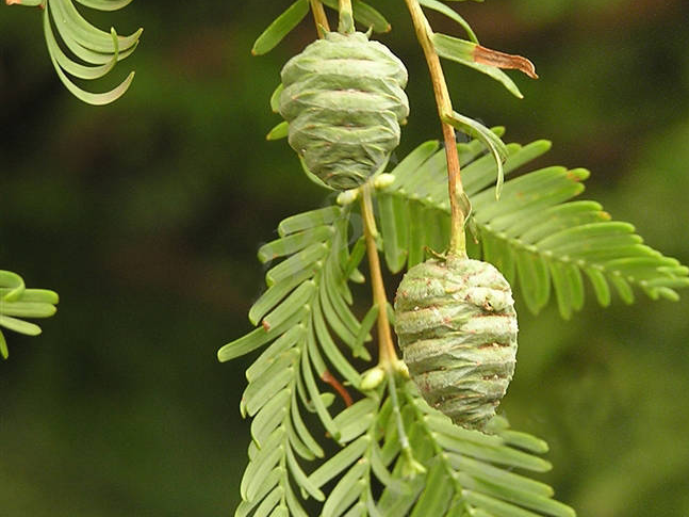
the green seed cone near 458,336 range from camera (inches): 8.4
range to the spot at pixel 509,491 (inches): 9.8
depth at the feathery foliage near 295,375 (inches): 9.3
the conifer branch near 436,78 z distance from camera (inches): 8.5
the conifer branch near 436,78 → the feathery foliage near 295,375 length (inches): 1.7
